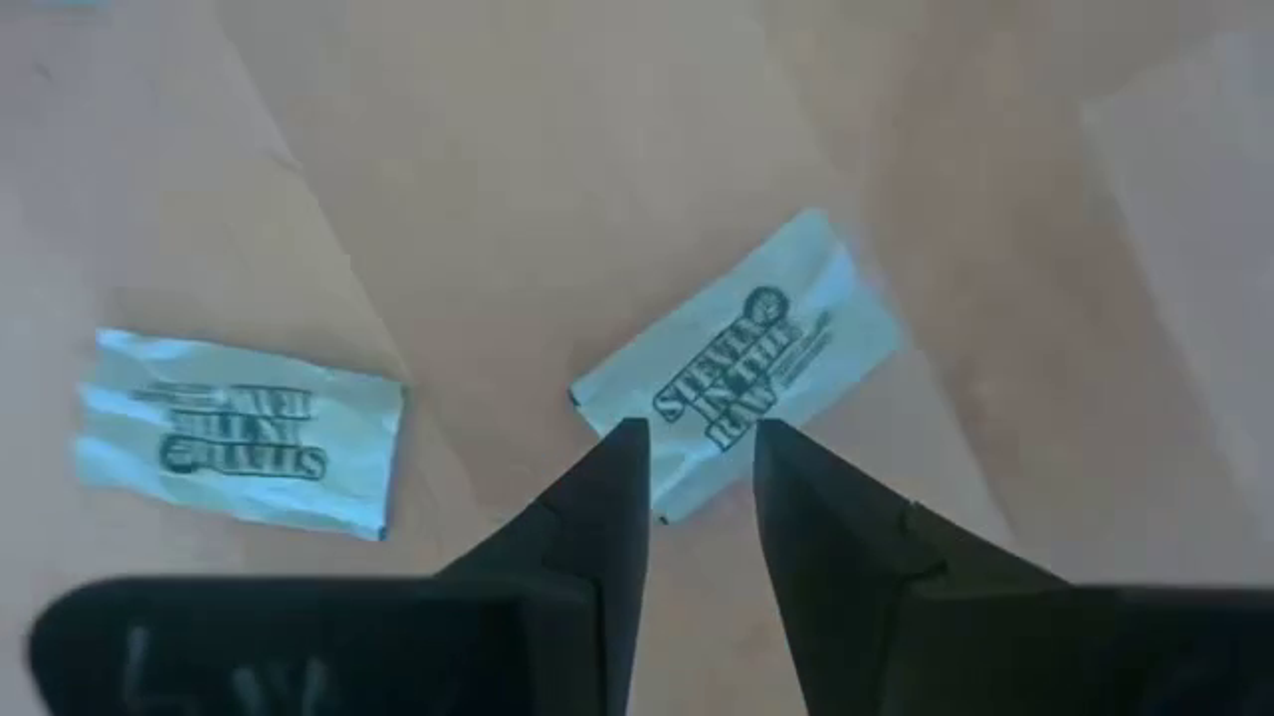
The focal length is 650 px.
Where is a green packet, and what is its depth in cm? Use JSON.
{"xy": [235, 430], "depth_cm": 12.6}
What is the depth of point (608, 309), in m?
0.129
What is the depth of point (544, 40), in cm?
12.6
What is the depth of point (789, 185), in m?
0.129
